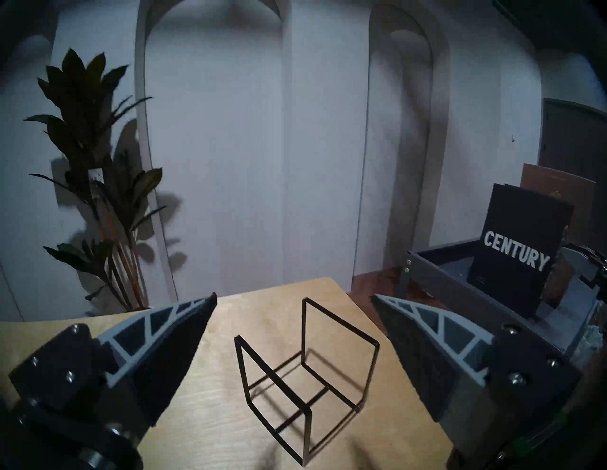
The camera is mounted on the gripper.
**Question:** What's the range from the camera to the spot at pixel x=324, y=224? Spell it out.
**Answer:** One hundred fifty-five centimetres

**Question:** How far back from the lens is the spot at pixel x=254, y=254? Spell it out.
**Answer:** One hundred sixty-six centimetres

**Question:** Estimate how far from the lens the spot at pixel x=300, y=162 is. Spell it out.
**Answer:** One hundred thirty-five centimetres

**Question:** Say the depth of the spot at pixel x=265, y=287. Spell it out.
**Answer:** One hundred seventy-eight centimetres

**Question:** Estimate, in the real 3D scene, the distance from the spot at pixel x=300, y=162 to the spot at pixel x=254, y=254. Spell it out.
**Answer:** Seventy-three centimetres

